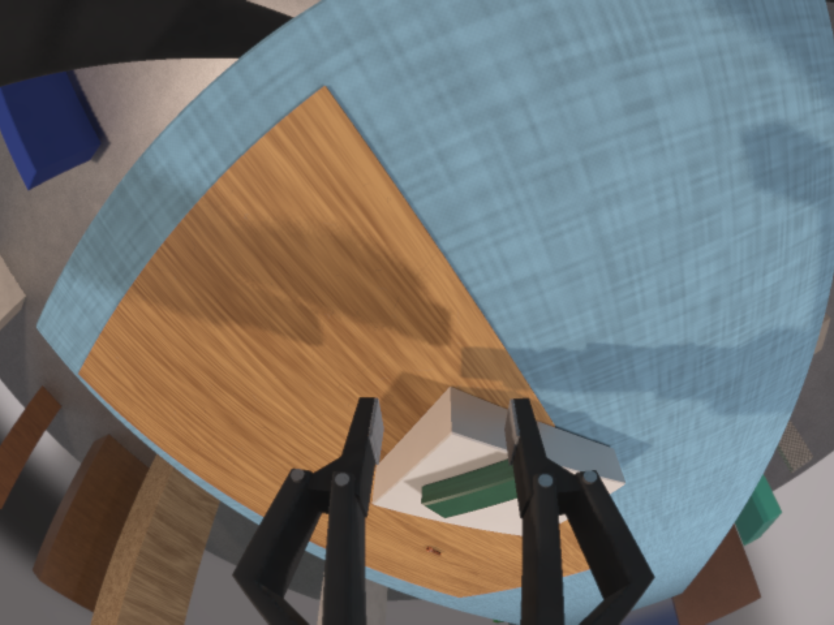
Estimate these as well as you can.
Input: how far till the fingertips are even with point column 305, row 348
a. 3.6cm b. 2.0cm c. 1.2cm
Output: a
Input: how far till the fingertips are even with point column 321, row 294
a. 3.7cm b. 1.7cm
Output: a
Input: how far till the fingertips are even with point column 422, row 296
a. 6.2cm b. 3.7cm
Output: b
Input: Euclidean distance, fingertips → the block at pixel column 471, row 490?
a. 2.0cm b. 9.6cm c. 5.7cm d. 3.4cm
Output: c
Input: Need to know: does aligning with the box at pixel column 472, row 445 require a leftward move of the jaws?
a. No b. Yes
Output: a
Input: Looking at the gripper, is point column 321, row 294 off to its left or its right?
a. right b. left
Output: b
